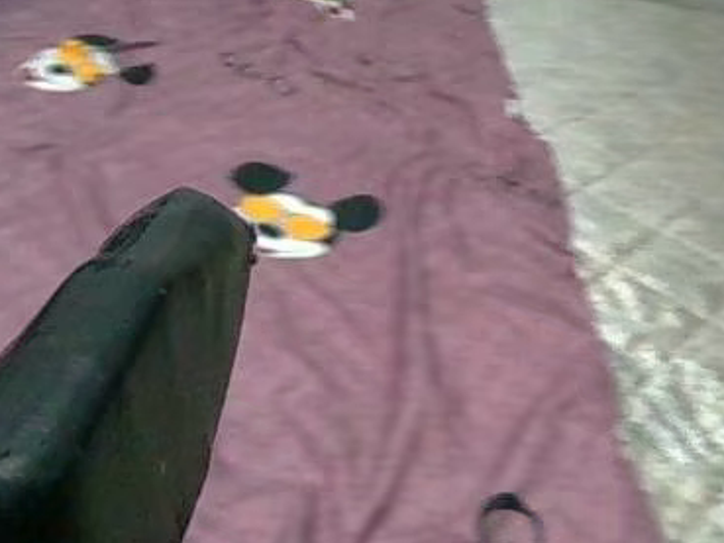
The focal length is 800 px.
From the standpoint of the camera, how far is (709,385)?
0.605m

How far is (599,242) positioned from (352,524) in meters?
0.399

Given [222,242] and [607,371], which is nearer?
[222,242]

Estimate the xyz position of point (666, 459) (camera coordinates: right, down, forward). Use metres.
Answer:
(0.210, 0.130, 0.546)

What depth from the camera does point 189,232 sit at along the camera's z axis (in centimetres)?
8.8

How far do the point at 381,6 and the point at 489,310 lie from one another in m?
0.575

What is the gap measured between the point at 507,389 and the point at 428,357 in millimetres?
58

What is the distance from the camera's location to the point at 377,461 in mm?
482

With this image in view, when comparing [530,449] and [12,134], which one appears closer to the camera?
[530,449]

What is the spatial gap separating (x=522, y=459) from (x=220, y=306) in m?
0.430

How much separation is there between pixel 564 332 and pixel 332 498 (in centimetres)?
22.4

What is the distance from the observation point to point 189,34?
0.893 metres

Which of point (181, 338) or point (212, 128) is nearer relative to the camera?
point (181, 338)

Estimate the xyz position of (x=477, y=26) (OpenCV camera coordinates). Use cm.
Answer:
(15.6, -33.1, 104.9)

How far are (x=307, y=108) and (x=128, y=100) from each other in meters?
0.169

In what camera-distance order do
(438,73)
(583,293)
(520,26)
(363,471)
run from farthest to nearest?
(520,26)
(438,73)
(583,293)
(363,471)

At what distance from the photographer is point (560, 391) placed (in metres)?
0.536

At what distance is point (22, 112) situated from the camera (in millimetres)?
751

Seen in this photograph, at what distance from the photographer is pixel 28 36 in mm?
855

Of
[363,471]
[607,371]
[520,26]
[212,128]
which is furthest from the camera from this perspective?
[520,26]

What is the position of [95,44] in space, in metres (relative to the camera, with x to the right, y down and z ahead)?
(-0.278, -0.240, 0.857)

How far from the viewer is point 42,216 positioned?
2.082 feet

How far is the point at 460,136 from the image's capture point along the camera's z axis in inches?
31.83
